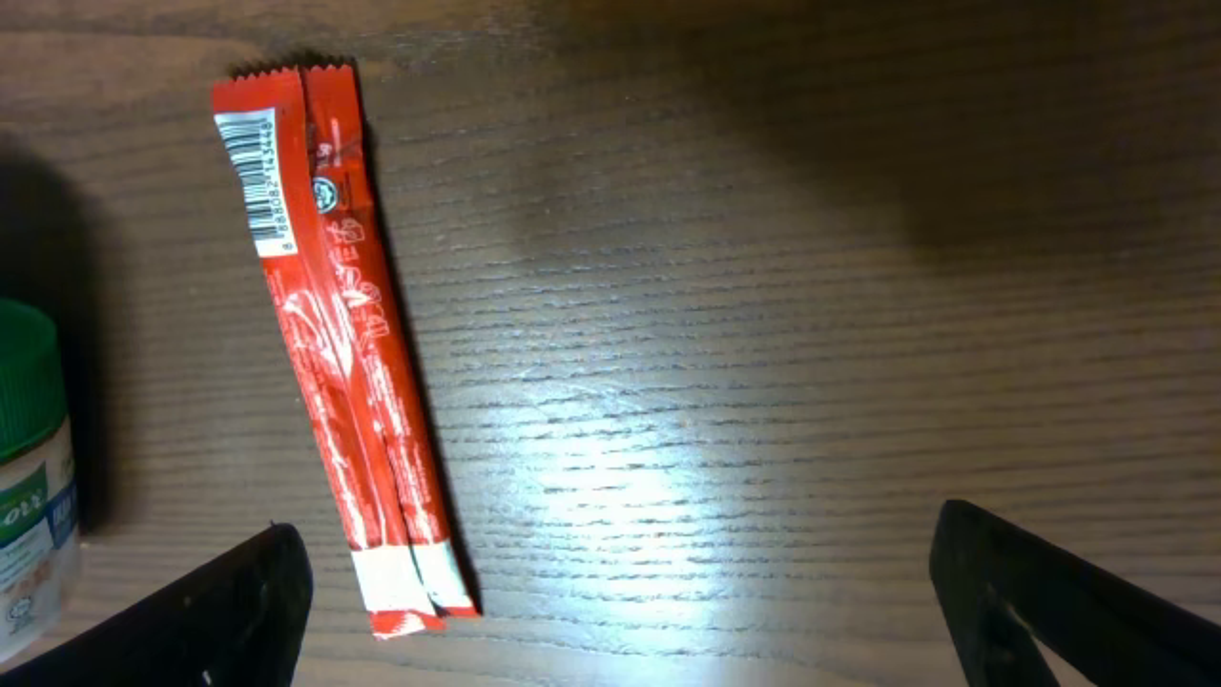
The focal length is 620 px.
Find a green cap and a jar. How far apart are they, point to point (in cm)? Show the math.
Green cap: pixel (31, 374), depth ≈ 15.1 cm
Jar: pixel (41, 542), depth ≈ 15.9 cm
Offset across the image ≈ 4.4 cm
Depth offset = 15.9 − 15.1 = 0.8 cm
Distance = √(offset across the image² + depth offset²) = √(4.4² + 0.8²) = 4.5 cm
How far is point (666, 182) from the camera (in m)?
0.139
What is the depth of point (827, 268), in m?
0.141
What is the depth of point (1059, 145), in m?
0.128
